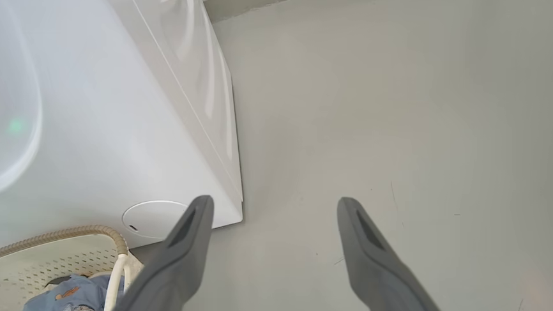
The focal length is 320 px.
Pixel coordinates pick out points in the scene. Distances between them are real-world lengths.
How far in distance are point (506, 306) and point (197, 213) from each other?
415mm

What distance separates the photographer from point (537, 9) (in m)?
0.67

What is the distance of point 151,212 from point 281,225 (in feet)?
0.63

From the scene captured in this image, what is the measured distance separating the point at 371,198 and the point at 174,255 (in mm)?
441

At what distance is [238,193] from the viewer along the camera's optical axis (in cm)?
48.5

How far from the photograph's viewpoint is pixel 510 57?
1.972 feet

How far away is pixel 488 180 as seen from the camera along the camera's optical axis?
458 mm

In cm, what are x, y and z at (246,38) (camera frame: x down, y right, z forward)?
(-32.7, -8.6, 88.7)

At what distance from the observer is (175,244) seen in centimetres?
8.1

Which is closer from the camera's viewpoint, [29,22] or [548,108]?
[29,22]

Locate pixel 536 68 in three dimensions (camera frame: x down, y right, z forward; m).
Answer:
(-0.156, 0.463, 0.571)

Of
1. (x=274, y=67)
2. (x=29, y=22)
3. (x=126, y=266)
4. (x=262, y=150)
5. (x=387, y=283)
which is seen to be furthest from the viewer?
(x=274, y=67)

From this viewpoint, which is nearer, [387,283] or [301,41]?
[387,283]

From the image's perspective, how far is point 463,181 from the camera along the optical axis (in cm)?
46.6

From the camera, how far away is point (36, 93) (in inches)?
11.02

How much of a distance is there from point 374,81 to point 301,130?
0.19 m

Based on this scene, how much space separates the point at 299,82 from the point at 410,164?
0.31 metres

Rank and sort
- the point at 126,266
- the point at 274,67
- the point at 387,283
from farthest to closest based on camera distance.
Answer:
the point at 274,67 > the point at 126,266 > the point at 387,283

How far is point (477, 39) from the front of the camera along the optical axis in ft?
2.15

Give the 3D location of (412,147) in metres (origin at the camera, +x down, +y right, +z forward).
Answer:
(-0.013, 0.221, 0.524)

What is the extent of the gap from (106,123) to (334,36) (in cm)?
63.3

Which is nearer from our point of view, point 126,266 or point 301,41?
point 126,266

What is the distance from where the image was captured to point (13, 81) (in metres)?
0.27
